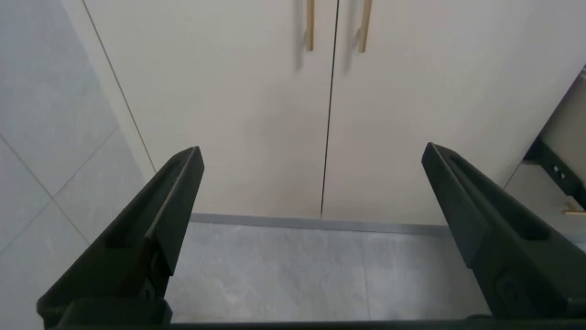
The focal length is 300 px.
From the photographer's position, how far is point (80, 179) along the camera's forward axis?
513 mm

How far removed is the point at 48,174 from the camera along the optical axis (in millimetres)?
455

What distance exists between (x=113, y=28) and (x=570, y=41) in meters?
0.714

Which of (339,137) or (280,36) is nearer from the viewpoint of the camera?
(280,36)

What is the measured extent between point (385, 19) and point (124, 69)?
1.434ft

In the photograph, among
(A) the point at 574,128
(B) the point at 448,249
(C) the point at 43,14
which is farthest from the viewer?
(B) the point at 448,249

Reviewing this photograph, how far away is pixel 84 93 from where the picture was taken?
501 millimetres

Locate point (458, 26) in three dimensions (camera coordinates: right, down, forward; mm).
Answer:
(252, -215, 450)

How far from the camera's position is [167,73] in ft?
1.684

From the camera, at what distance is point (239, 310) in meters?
0.704

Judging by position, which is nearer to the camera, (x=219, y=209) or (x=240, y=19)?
(x=240, y=19)

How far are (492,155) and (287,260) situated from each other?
53.7cm

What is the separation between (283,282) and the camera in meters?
0.753

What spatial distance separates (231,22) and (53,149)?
340 mm

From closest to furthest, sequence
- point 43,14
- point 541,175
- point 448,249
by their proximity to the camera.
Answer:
point 43,14 → point 541,175 → point 448,249

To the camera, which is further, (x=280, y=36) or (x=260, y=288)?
(x=260, y=288)

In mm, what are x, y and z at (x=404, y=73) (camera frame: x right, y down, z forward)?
(189, -159, 504)

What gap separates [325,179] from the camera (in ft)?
2.212

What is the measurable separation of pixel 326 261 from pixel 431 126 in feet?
1.435

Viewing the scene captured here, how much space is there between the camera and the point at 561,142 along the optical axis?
0.539 metres

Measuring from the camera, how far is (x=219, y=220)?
0.856 metres

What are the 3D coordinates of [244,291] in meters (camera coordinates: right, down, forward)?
(-0.118, 0.305, 0.735)

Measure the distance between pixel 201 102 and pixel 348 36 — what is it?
28.1 cm
